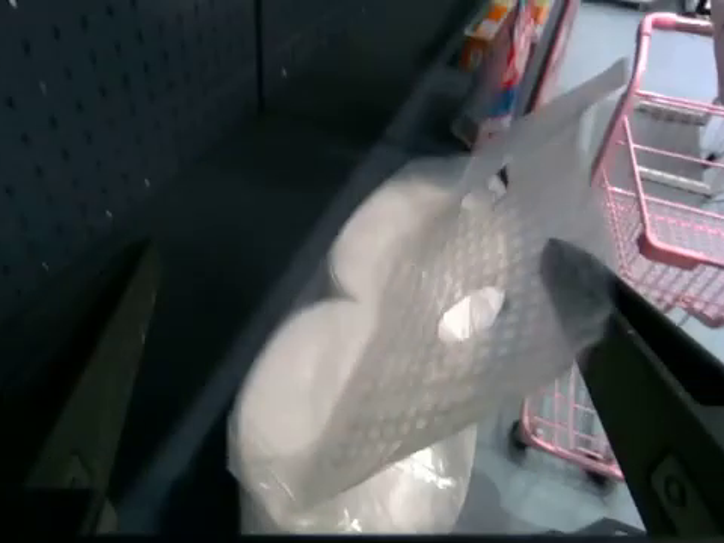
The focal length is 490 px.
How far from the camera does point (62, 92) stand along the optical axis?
0.330 m

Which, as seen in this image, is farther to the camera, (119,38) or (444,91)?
(444,91)

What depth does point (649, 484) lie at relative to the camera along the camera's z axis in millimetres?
92

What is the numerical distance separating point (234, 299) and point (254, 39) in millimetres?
314

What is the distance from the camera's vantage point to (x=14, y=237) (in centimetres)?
32.9

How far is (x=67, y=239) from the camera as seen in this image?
1.216 ft

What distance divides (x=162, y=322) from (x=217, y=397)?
0.250ft

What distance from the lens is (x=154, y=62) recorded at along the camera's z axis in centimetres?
40.5

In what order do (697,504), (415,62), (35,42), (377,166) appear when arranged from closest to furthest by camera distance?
(697,504) → (35,42) → (377,166) → (415,62)

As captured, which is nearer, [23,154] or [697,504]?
[697,504]

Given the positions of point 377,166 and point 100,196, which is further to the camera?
point 377,166

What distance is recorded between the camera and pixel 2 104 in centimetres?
29.3

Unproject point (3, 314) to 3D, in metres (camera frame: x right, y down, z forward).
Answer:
(-0.260, 0.031, 0.335)

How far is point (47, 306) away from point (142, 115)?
0.581 ft

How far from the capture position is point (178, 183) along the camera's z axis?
47.5 cm

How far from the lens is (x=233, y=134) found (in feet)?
1.788

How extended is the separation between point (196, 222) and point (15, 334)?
16.9cm

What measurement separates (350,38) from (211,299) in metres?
0.559

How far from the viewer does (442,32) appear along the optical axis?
814 mm

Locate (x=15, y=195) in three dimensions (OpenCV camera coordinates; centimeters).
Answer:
(-23.9, -5.3, 32.0)

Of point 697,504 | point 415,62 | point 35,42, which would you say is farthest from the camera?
point 415,62

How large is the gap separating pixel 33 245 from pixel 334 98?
40.3cm

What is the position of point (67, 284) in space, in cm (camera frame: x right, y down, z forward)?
(-23.3, 1.0, 37.1)
